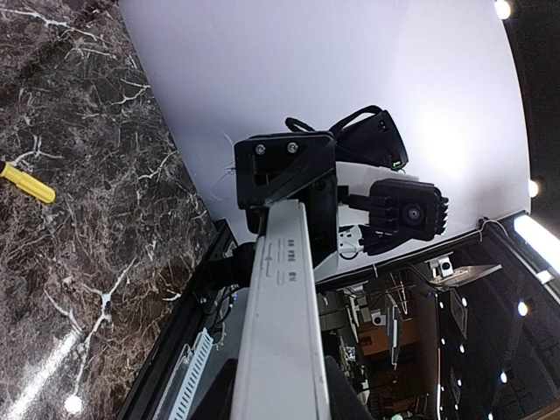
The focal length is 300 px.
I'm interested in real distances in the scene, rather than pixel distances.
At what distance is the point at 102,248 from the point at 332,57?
2.046ft

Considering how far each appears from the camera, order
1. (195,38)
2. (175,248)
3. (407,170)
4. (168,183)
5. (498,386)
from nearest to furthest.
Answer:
(175,248) → (168,183) → (195,38) → (407,170) → (498,386)

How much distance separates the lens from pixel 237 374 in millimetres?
74

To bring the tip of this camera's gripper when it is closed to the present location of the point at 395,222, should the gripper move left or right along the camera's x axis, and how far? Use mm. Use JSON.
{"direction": "right", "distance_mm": 80}

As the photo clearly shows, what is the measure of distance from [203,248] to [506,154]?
85.9 centimetres

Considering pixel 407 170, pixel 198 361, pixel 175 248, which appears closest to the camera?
pixel 198 361

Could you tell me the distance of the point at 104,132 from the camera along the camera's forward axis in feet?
1.472

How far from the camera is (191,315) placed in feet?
1.761

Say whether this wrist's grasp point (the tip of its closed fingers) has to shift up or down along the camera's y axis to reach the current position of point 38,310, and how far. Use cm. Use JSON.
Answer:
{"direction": "down", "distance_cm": 5.6}

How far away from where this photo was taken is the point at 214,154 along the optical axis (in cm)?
76.4

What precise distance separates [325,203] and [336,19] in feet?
2.011

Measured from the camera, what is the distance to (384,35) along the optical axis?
1.975 feet

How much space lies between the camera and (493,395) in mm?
3263

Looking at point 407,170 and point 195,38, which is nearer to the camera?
point 195,38

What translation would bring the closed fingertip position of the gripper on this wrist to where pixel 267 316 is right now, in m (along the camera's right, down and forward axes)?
(-0.004, -0.019, 0.003)

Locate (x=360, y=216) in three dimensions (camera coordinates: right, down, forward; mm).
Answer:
(66, 4, 218)

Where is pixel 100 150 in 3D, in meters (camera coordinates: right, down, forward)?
(-0.283, -0.099, 0.430)

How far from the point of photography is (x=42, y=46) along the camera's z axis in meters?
0.323

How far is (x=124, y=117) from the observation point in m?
0.517

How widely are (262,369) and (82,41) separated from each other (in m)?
0.612

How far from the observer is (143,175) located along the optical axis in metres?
0.536

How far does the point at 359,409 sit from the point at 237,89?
2.394 feet

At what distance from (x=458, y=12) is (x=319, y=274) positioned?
78.0 cm

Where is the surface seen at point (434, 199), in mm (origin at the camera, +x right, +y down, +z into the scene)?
(102, -8, 170)

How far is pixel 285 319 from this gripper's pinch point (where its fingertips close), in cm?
1.9

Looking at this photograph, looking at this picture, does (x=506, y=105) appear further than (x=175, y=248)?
Yes

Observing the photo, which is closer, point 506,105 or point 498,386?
point 506,105
